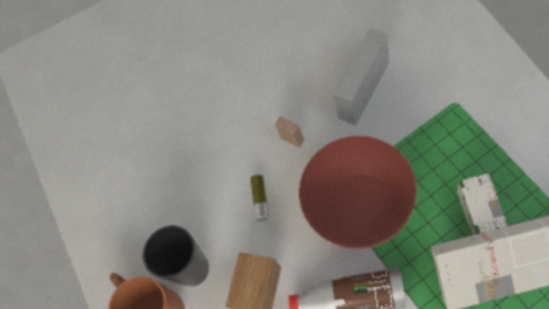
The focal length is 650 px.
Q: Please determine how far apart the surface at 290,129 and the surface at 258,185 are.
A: about 3.9 inches
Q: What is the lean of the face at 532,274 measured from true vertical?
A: about 52°
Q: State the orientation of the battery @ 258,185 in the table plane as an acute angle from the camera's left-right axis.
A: about 82°
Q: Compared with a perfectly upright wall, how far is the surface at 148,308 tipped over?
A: about 89°
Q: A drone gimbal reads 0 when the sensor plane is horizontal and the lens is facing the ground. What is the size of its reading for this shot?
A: about 25°
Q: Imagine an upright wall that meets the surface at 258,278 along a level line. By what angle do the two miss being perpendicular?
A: about 1°
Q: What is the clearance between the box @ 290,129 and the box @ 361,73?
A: about 2.6 inches
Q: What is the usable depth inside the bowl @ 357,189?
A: about 2.8 inches
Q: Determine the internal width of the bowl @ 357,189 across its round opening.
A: about 6.5 inches
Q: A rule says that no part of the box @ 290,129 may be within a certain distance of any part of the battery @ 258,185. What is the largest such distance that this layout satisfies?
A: about 2.7 inches
